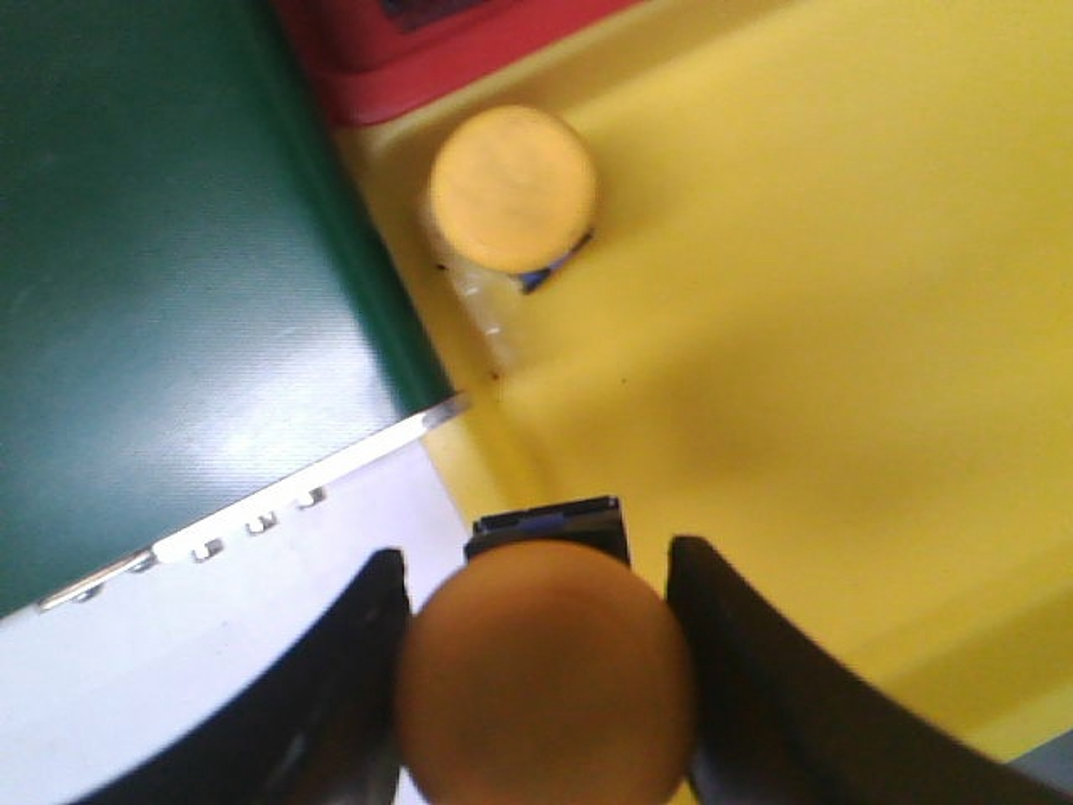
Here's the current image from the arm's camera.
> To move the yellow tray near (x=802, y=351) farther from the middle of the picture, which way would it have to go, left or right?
right
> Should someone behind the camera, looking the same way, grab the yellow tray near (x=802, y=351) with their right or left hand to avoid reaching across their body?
right
